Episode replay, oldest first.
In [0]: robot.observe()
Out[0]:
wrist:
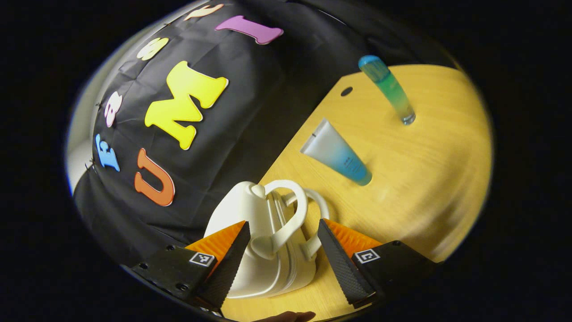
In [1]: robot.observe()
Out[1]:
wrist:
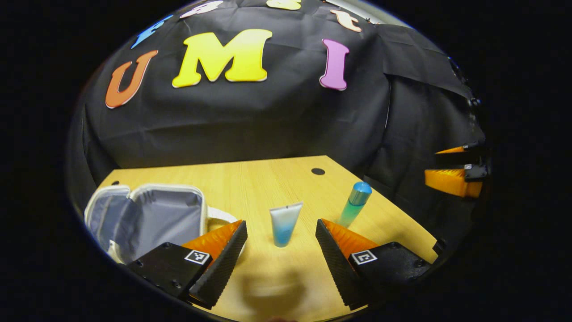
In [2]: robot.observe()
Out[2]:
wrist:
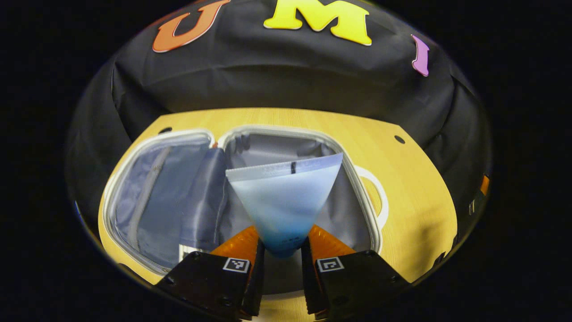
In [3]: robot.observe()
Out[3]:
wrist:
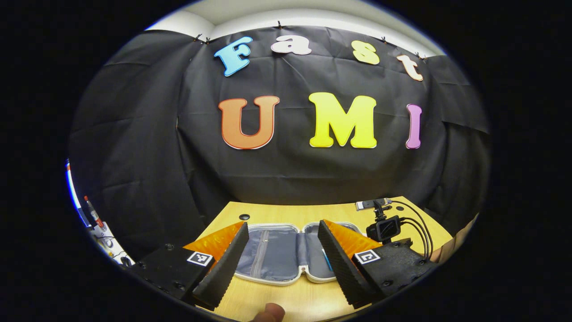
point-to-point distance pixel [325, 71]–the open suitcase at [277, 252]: 34 in
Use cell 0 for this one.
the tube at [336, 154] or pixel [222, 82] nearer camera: The tube at [336, 154]
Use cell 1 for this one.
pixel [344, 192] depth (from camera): 15 in
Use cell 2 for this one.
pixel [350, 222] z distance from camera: 6 in
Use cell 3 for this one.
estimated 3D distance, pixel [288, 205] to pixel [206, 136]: 23 in
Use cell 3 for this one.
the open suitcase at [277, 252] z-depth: 13 in
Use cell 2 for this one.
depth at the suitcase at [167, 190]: 6 in
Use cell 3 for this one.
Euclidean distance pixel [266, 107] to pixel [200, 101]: 15 in
